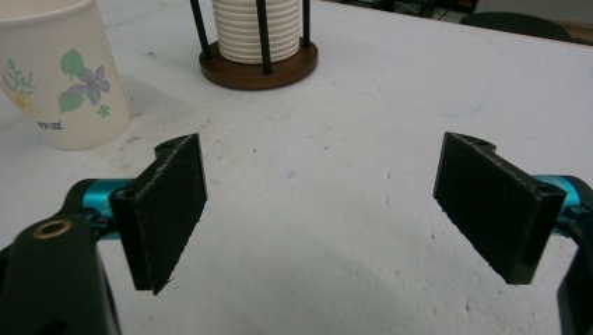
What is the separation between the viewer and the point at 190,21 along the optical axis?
37.1 cm

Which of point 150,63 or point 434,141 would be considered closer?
point 434,141

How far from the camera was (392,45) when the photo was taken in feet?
1.010

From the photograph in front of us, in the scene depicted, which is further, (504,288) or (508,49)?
(508,49)

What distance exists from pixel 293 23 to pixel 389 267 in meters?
0.204

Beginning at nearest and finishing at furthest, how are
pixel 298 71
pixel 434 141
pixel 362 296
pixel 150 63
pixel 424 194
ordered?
pixel 362 296 → pixel 424 194 → pixel 434 141 → pixel 298 71 → pixel 150 63

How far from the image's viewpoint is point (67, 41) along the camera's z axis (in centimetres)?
15.8

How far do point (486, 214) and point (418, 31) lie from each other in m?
0.311

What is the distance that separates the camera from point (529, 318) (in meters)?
0.114

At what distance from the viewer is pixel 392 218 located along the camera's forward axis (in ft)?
0.491

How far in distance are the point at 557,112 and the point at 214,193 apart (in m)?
0.241

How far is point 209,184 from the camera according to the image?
0.169 m

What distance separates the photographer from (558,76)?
0.835 feet

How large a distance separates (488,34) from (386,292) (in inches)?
12.97

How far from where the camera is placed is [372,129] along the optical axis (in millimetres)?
204

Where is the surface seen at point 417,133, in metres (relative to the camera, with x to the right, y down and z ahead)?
(0.079, -0.022, 0.199)

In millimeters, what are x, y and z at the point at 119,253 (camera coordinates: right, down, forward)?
(-79, 39, 134)
